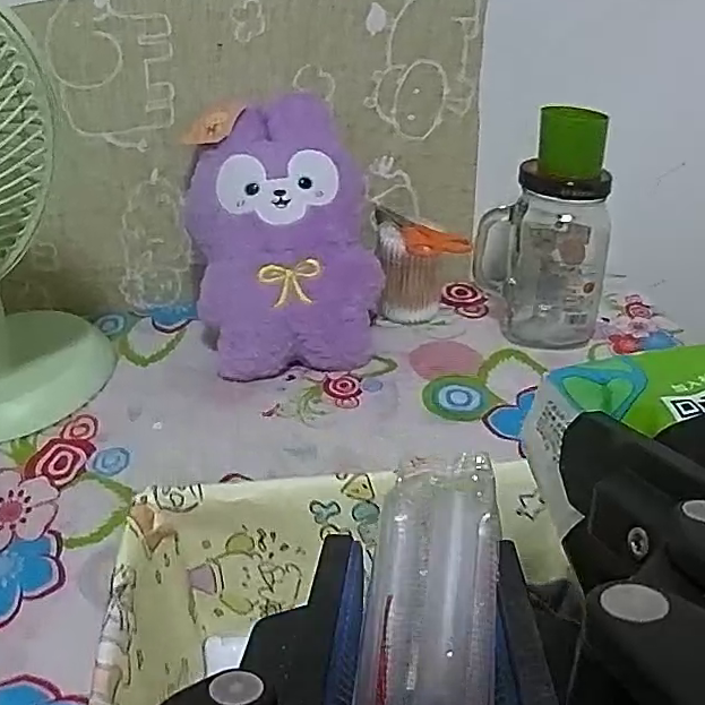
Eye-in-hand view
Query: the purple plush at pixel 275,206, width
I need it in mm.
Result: 123
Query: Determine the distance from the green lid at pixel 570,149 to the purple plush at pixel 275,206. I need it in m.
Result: 0.217
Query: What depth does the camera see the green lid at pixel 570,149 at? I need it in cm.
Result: 47.8
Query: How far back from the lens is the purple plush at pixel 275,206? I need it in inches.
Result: 19.0
